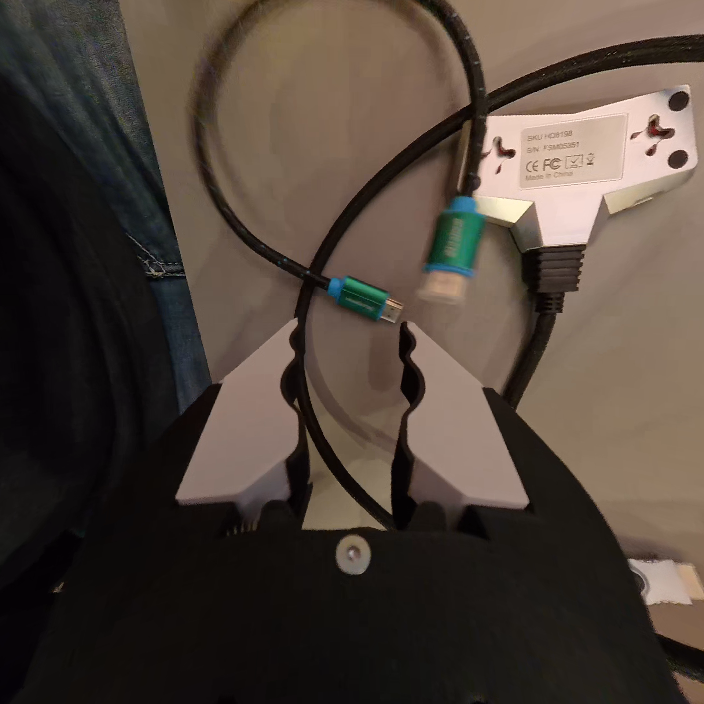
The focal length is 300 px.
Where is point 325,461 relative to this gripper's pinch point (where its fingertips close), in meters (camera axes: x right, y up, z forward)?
(-0.017, -0.081, 0.026)

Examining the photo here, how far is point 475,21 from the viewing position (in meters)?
0.148

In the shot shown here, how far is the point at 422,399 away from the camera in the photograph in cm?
8.7

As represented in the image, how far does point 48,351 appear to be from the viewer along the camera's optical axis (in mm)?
172

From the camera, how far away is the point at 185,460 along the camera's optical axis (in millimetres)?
69

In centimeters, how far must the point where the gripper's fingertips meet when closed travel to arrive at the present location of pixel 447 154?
10.4

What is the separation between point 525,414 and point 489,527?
132 mm

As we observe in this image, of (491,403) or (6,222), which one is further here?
(6,222)

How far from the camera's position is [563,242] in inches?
5.35

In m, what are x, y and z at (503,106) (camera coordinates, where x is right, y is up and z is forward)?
(0.077, 0.124, 0.150)

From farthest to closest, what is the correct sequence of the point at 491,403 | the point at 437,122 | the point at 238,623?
the point at 437,122 > the point at 491,403 > the point at 238,623

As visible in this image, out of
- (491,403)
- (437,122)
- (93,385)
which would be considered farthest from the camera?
(93,385)

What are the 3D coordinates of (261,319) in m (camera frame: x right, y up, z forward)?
(-0.059, 0.021, 0.192)

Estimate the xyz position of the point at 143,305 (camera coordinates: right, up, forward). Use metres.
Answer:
(-0.151, 0.033, 0.214)

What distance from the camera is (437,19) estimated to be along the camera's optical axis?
0.146m

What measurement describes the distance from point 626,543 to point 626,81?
0.780 feet

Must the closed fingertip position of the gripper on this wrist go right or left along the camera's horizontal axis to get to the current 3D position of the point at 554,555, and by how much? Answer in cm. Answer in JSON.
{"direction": "right", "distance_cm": 3.6}

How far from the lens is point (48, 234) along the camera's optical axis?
182 mm

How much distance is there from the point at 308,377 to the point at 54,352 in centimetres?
14.9

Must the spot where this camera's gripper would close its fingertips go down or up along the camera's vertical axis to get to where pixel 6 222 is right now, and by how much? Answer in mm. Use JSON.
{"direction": "up", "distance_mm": 59}

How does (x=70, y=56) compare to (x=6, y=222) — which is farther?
(x=70, y=56)

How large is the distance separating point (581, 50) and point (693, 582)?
0.273 meters

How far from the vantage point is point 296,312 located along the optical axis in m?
0.180

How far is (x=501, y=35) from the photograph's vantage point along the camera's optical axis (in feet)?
0.480

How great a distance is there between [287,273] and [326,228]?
3.6 centimetres

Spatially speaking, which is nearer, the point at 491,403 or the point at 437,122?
the point at 491,403

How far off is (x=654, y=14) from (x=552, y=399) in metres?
0.183
